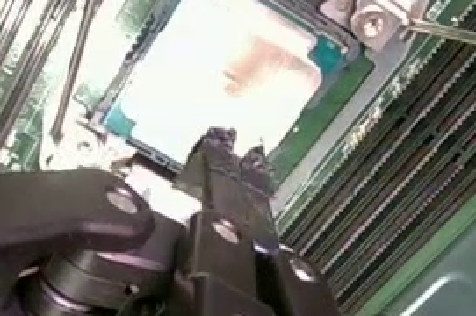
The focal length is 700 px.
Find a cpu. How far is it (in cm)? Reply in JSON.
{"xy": [211, 81], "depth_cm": 18.3}
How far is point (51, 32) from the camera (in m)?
0.184
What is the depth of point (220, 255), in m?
0.112
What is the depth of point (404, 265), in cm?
22.1
